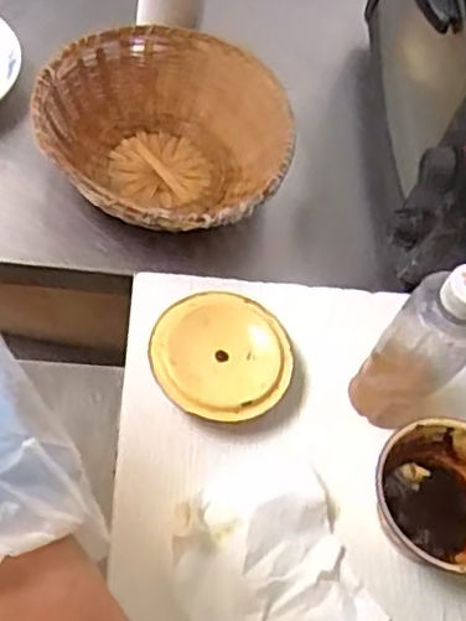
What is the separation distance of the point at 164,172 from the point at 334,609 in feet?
1.395

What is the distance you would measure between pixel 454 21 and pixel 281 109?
175 mm

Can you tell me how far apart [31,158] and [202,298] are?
24.5 cm

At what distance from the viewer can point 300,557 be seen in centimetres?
55.9

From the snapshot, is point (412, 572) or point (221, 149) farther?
point (221, 149)

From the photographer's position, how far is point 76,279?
691mm

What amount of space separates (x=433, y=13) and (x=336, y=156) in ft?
0.787

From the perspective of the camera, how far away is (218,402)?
0.584 meters

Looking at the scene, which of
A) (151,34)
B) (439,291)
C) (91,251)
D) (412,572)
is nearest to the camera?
(439,291)

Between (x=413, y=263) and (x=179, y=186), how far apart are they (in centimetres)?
23.3

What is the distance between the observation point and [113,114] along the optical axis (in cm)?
76.4

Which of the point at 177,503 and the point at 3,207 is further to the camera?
the point at 3,207

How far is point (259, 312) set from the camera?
0.629m

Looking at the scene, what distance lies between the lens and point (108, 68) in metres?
0.755

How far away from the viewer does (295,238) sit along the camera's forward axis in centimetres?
77.8

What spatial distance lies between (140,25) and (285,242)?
10.57 inches

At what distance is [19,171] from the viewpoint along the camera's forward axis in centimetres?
71.5

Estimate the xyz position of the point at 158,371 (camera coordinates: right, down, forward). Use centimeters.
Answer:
(-6.1, 4.8, 59.3)

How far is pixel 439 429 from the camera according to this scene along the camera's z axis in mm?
582

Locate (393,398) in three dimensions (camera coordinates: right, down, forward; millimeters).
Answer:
(120, 67, 593)

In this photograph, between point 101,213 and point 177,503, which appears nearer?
point 177,503

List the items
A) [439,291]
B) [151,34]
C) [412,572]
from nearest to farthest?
[439,291] → [412,572] → [151,34]

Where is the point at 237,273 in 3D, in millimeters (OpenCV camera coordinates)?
(2, -35, 689)
